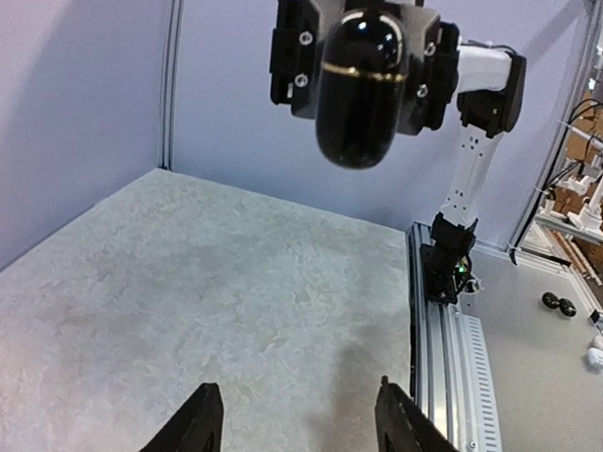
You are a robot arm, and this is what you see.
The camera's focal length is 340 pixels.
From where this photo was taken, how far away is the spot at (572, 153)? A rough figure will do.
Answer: 720 mm
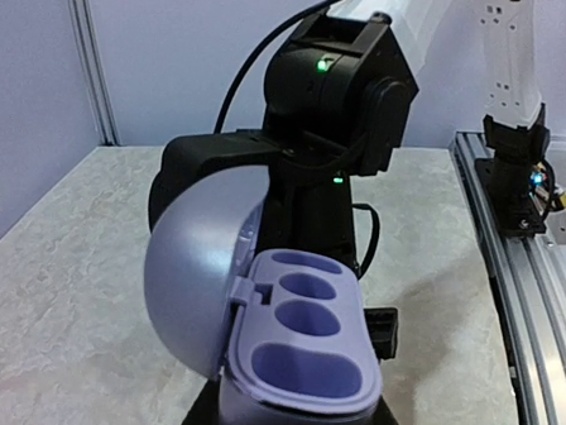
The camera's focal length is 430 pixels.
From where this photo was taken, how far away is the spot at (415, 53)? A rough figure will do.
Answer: 237 mm
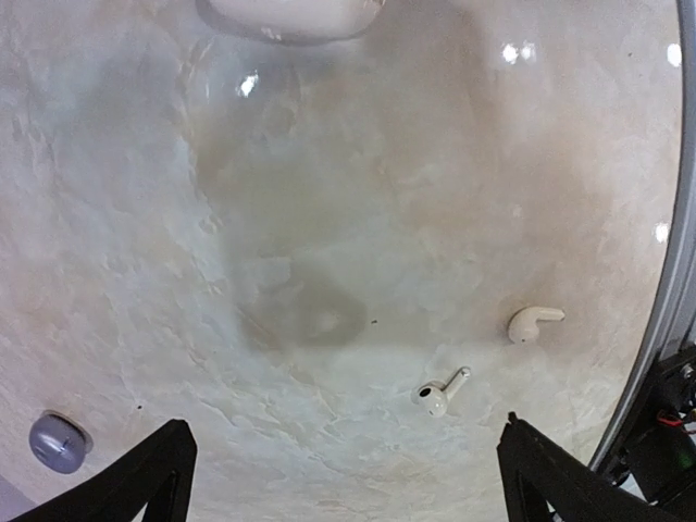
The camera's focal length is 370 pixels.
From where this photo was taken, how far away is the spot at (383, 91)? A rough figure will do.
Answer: 116 mm
